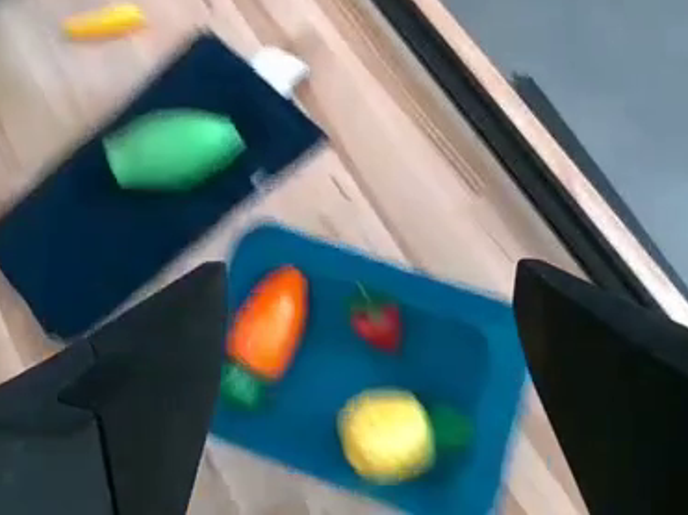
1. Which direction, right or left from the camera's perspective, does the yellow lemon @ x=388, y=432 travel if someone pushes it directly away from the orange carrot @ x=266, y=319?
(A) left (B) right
(B) right
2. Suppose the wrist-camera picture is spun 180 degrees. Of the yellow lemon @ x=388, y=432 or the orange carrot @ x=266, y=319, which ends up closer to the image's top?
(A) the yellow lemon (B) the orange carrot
(A) the yellow lemon
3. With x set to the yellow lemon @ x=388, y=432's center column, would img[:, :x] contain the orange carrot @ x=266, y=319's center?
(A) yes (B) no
(A) yes
